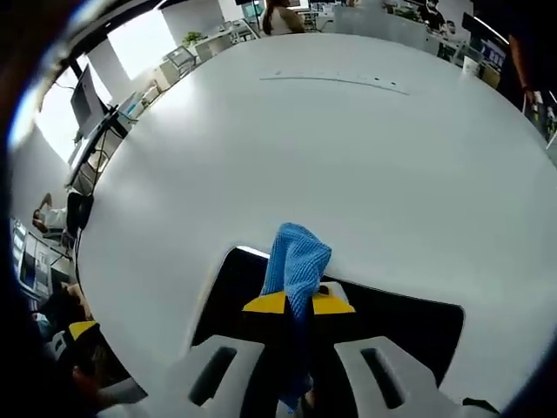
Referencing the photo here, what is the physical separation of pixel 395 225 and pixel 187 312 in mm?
212

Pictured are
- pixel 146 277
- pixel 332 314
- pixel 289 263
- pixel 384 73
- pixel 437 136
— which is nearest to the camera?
pixel 332 314

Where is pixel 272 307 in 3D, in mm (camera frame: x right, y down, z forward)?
(-8, 47, 81)

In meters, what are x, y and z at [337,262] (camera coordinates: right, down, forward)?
(0.039, 0.041, 0.140)

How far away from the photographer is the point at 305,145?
0.20m

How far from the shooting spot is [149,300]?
14.7cm

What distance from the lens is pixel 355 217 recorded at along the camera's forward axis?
0.15 m

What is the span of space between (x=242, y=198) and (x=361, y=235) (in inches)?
4.69

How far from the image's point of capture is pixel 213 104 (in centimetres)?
29.4

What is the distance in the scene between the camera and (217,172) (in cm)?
20.4

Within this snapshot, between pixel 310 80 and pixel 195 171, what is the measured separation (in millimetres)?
262

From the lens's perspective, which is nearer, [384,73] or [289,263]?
[289,263]

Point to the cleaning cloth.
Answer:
(296, 261)

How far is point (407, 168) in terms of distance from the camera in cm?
16.7

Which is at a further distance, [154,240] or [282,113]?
[282,113]

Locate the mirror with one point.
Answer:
[410,326]

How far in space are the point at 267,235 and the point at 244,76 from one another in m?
0.40

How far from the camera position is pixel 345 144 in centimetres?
19.3

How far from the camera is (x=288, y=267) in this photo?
0.11m
